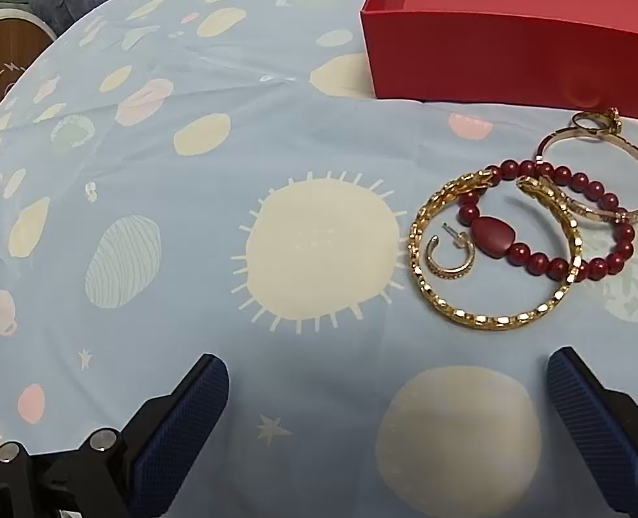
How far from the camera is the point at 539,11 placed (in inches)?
7.96

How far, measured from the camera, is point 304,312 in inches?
5.42

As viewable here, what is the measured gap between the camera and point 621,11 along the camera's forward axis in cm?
19.0

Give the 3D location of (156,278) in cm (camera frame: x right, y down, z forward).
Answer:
(-7.1, 0.9, 16.3)

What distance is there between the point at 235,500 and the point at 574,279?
13.3cm

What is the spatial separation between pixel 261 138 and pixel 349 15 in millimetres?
129

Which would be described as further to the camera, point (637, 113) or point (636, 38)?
point (637, 113)

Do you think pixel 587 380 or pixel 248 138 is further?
pixel 248 138

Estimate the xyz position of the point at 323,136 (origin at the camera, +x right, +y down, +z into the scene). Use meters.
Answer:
(0.001, -0.056, 0.178)

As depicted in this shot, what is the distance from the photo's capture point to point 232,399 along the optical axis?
0.128 m

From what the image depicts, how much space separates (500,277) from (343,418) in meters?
0.070

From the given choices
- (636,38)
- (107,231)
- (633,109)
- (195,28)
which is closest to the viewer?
(636,38)

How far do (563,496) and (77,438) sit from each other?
0.586ft

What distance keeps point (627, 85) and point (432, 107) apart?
9.7cm

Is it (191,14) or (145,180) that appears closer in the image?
(145,180)

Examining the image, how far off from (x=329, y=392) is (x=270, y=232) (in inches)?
2.67

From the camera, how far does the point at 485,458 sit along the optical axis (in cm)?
9.8

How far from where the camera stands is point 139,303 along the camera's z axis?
15.8 cm

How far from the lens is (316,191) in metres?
0.163

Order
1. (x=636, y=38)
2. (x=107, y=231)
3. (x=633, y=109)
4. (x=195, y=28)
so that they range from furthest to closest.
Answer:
(x=195, y=28)
(x=107, y=231)
(x=633, y=109)
(x=636, y=38)

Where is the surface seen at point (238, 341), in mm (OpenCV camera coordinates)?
(-29, 29, 138)

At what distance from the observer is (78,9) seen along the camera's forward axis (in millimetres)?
842

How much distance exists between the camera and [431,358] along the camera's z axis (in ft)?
0.388
